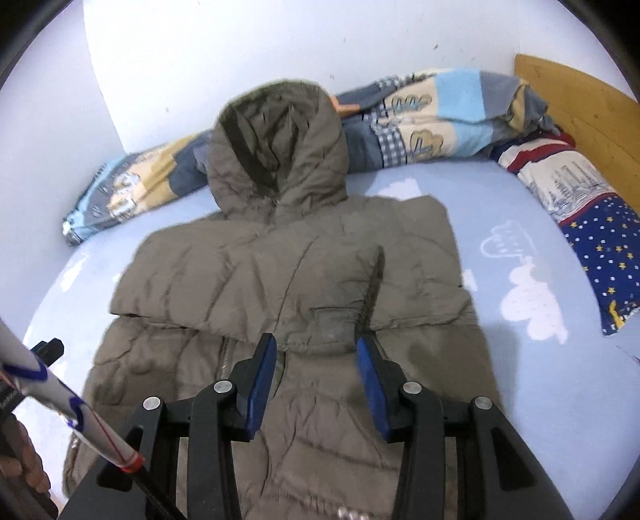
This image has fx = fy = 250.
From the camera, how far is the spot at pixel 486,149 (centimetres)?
about 49.0 centimetres
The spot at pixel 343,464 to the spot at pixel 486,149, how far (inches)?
about 30.0 inches
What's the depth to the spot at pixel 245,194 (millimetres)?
about 404 millimetres
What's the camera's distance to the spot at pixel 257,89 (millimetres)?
about 376 millimetres
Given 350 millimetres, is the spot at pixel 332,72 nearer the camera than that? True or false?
false
